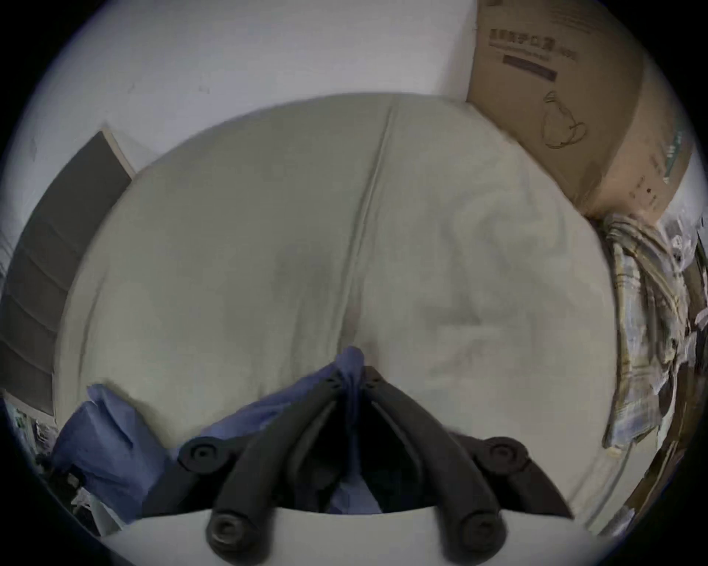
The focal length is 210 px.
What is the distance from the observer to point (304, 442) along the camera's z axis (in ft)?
0.177

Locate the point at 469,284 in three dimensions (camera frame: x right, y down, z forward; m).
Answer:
(0.103, 0.001, 0.167)

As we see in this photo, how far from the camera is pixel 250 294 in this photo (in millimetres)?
179

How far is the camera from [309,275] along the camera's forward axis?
0.182 m

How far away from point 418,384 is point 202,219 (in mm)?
329

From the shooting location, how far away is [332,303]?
0.553ft

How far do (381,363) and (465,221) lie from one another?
0.556ft

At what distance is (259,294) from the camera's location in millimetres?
178

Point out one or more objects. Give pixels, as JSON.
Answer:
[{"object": "shirt", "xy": [351, 360]}, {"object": "plaid cloth", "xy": [642, 325]}]

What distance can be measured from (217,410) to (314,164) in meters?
0.316

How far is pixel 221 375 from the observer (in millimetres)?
146

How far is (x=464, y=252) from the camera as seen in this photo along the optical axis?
0.596 feet

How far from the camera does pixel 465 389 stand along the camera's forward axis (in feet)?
0.426

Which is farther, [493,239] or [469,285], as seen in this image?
[493,239]

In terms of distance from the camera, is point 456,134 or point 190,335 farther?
point 456,134

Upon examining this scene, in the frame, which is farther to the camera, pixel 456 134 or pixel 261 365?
pixel 456 134

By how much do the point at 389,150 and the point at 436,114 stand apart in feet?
0.882

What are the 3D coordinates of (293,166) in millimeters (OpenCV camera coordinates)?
(-89, -175, 272)
